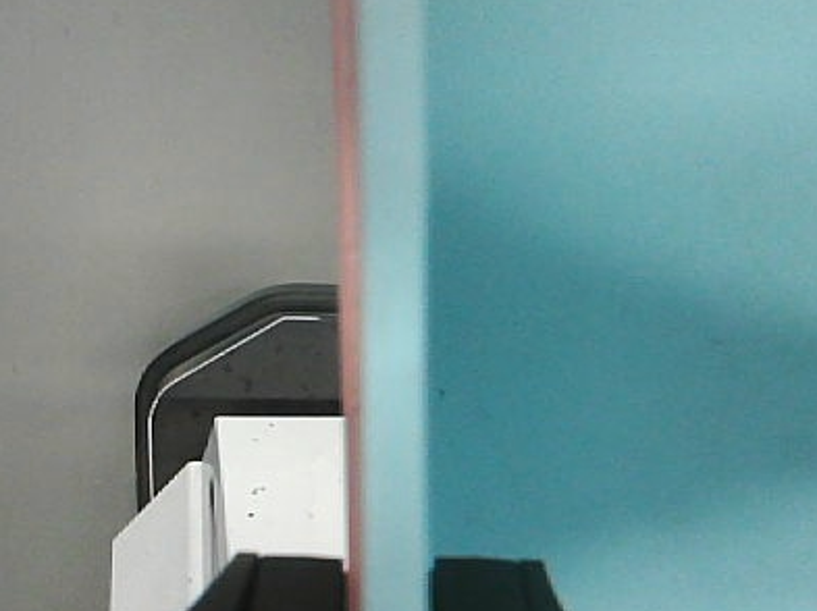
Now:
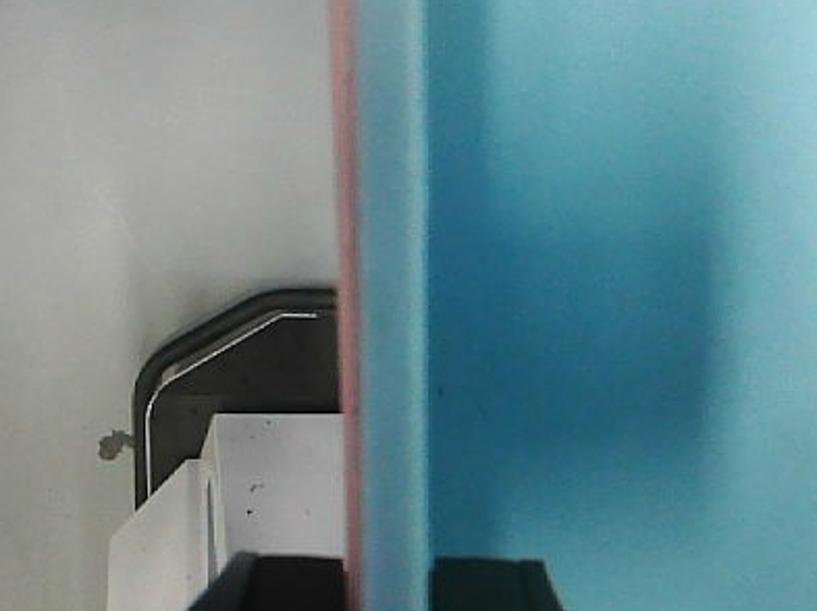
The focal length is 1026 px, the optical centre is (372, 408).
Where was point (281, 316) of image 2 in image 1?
[283, 319]
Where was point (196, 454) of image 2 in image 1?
[198, 456]
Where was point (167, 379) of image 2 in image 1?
[169, 382]
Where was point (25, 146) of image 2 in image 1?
[28, 149]
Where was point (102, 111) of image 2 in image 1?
[105, 113]
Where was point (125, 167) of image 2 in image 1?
[127, 170]
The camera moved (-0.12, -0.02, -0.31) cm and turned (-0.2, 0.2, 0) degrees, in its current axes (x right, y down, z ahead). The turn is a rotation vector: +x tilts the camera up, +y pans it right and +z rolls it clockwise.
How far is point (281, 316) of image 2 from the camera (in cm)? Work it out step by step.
Same point in image 1: (283, 319)
Lens distortion: small
With the camera's turn undone = (283, 319) rotated by (0.2, -0.2, 0) degrees = (279, 315)
Disparity in x = 279 - 281 = -2 px, too small to triangulate
Estimated depth ≈ 95.4 cm
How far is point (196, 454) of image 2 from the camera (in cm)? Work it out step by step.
Same point in image 1: (198, 456)
Lens distortion: small
With the camera's turn undone = (198, 456) rotated by (0.2, -0.2, 0) degrees = (194, 452)
Disparity in x = 194 - 196 = -2 px, too small to triangulate
Estimated depth ≈ 96.5 cm
